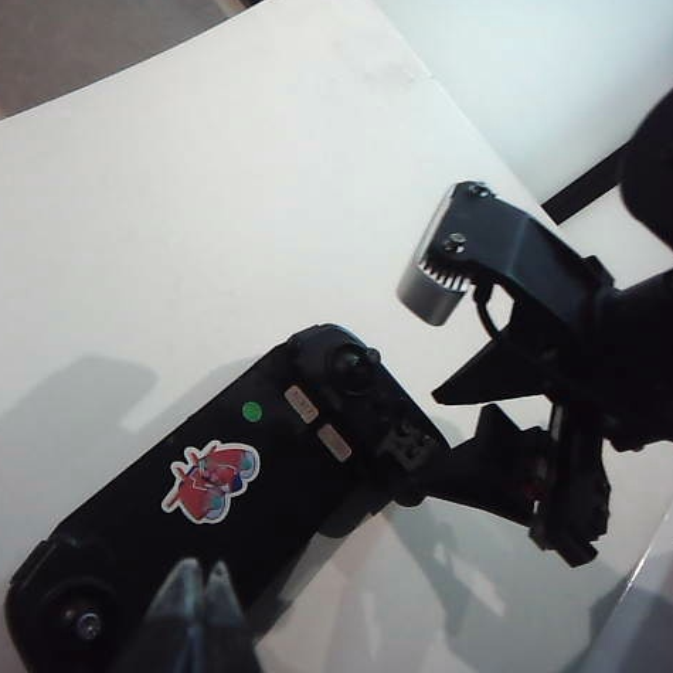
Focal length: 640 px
Question: Hey, is the remote control located at x=268, y=476 within 10 centimetres of your fingertips right now? (yes/no)
Answer: no

